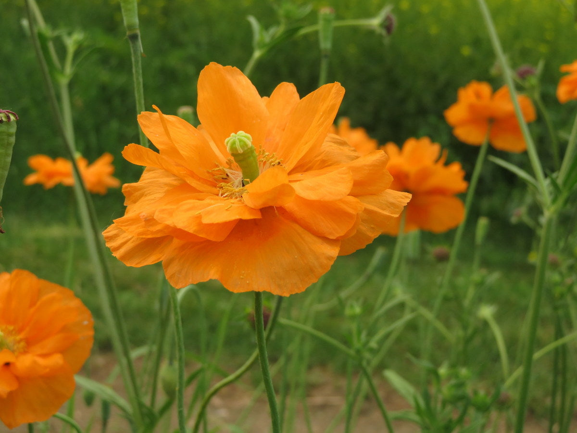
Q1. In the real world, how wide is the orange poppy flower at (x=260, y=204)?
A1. 5.6 cm

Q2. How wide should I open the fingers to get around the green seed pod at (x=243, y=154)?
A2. 0.5 cm

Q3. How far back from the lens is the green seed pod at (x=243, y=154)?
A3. 21.3 cm

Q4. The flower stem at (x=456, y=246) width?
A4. 0.3 cm

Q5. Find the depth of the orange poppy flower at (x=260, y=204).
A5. 20.0 cm

